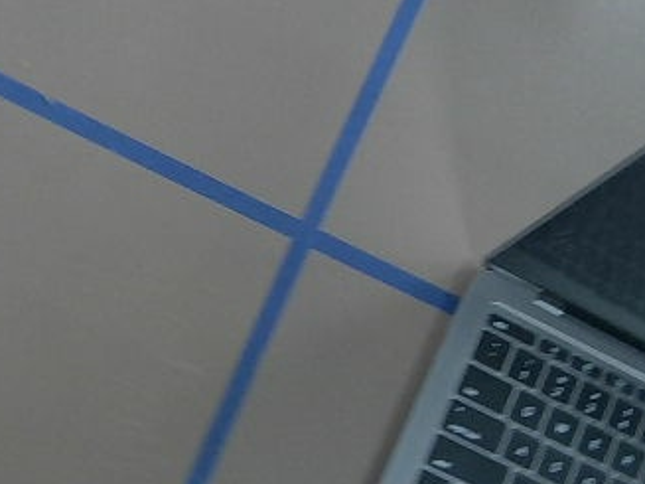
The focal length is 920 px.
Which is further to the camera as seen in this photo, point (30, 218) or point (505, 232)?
point (505, 232)

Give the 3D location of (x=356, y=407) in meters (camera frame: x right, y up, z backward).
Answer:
(0.016, -0.080, -0.435)

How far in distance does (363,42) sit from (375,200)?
0.253 ft

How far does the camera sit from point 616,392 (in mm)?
451

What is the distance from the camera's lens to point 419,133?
453 millimetres

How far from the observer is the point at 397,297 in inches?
17.46

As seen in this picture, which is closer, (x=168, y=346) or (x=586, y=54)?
(x=168, y=346)

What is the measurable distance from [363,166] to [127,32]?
127 mm

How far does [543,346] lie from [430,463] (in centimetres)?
8.0

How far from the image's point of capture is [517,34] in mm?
466

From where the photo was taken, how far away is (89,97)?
1.405 ft

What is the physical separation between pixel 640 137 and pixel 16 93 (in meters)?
0.306

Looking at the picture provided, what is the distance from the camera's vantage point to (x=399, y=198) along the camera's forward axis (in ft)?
1.471

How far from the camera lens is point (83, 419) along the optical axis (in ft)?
1.358

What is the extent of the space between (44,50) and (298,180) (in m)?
0.131

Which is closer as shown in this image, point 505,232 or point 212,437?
point 212,437

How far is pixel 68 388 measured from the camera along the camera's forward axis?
414 mm

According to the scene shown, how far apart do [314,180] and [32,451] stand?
0.593 ft

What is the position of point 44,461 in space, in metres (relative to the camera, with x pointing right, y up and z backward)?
(-0.126, -0.099, -0.410)

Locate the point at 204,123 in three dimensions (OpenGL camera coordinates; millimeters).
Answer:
(-56, 56, -436)

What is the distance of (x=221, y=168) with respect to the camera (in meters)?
0.435
